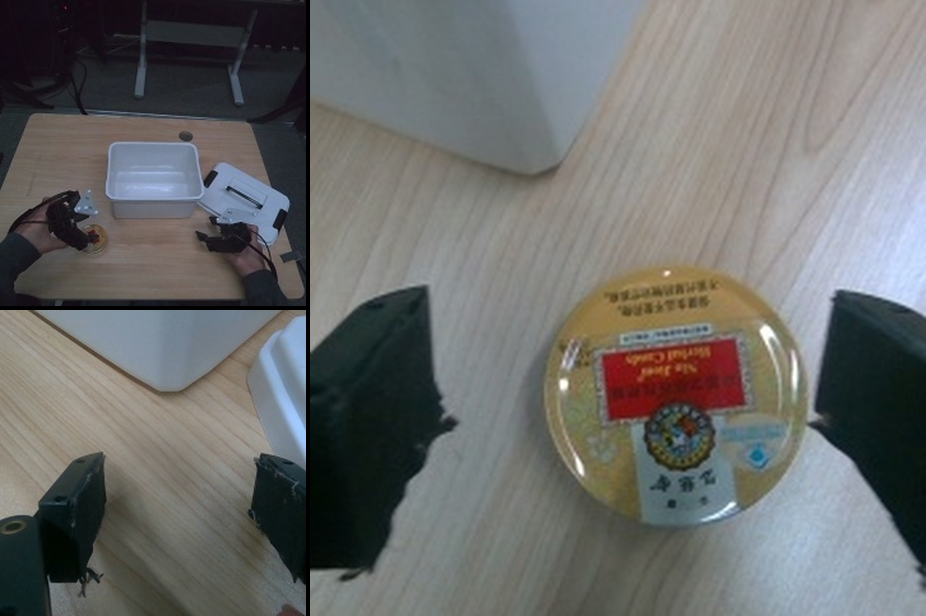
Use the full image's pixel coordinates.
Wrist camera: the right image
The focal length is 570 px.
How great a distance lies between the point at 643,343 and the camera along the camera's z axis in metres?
0.155

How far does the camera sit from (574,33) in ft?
0.484

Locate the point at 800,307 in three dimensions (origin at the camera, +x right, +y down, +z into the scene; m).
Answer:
(0.055, 0.000, 0.179)

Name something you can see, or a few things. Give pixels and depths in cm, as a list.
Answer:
- round golden tin [676,393]: 15.3 cm

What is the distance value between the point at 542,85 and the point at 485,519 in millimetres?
127

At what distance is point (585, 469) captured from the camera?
5.91 inches

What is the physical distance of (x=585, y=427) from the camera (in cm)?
15.2

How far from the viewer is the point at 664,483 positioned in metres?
0.149

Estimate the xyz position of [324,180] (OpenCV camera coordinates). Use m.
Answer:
(-0.105, -0.046, 0.197)

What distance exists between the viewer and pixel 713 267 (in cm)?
18.2

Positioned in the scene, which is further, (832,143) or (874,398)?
(832,143)

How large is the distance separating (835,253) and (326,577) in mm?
188

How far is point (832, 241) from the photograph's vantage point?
7.15 inches

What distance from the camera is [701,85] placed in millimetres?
194

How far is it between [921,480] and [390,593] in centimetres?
15.7

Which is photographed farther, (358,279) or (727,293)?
(358,279)

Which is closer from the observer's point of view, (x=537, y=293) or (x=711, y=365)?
(x=711, y=365)

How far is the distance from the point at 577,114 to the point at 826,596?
0.515 ft
